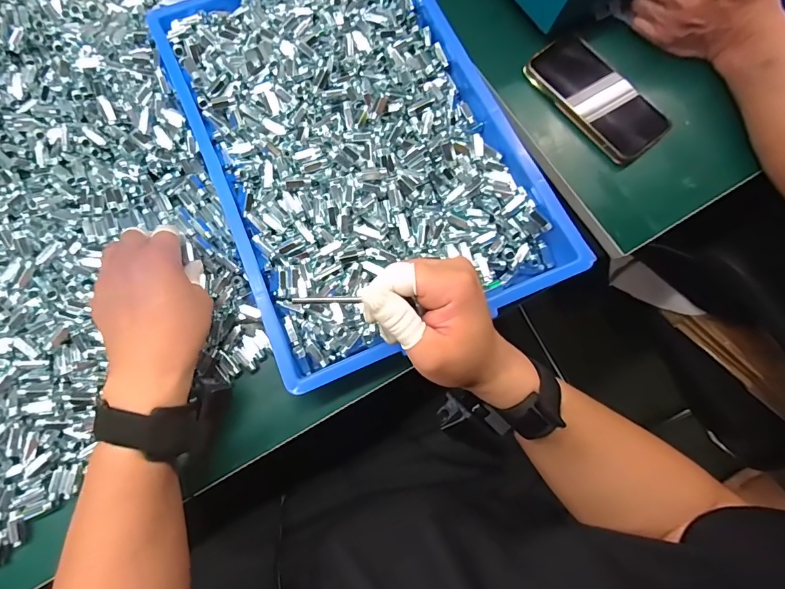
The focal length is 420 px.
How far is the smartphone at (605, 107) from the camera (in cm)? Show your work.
Edges: (543, 47), (649, 148)
True size parallel to the image plane ≈ 15.8 cm
Size in pixels = √((649 - 543)² + (148 - 47)²) = 146 px
Distance = focal length × true size / size in pixels = 420 × 15.8 / 146 = 45.5 cm
